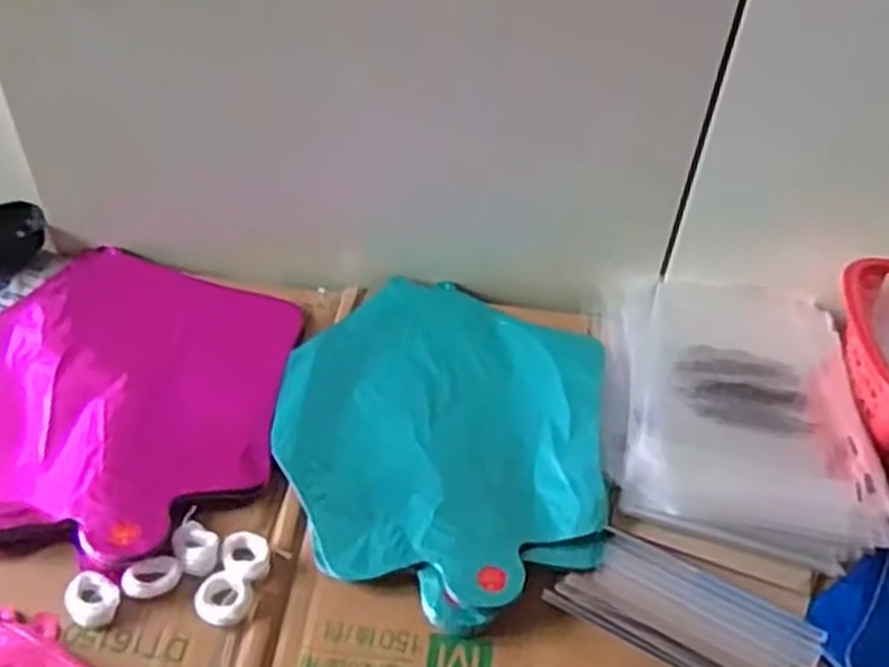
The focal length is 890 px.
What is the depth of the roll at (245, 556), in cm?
48.8
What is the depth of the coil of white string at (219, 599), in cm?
47.1
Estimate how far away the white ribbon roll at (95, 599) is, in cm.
46.5
